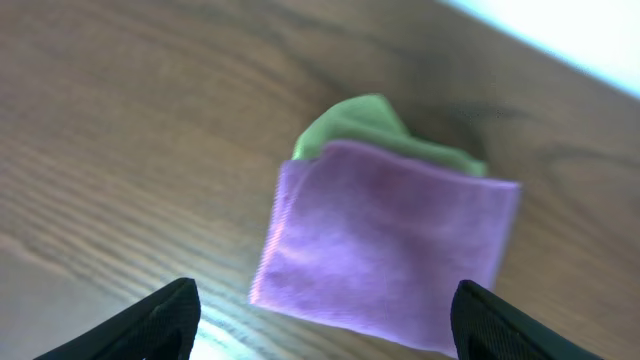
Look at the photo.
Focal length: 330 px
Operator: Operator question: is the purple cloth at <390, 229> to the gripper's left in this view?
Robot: No
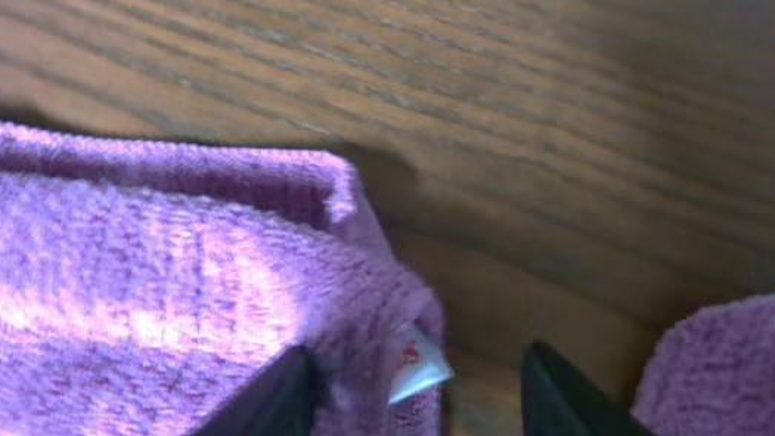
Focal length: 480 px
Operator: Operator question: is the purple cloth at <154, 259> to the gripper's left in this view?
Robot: Yes
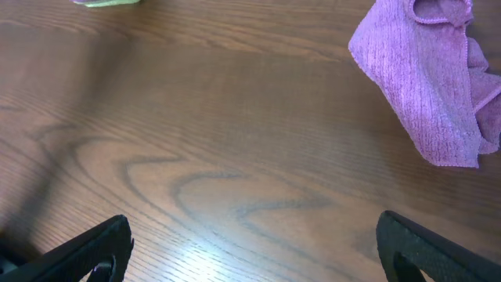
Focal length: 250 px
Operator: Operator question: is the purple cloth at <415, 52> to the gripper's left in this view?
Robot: No
